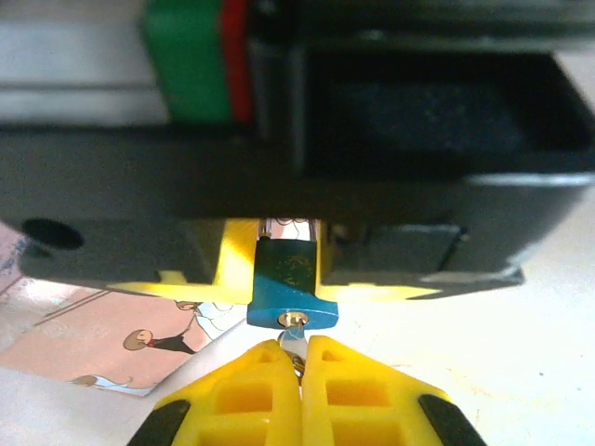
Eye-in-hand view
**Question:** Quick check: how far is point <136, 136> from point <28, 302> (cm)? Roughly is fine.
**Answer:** 11 cm

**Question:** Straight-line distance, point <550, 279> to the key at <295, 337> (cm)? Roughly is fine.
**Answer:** 9 cm

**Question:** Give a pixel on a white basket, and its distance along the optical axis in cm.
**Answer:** I can't answer that: there isn't a white basket in the photo.

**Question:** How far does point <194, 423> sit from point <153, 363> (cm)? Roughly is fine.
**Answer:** 11 cm

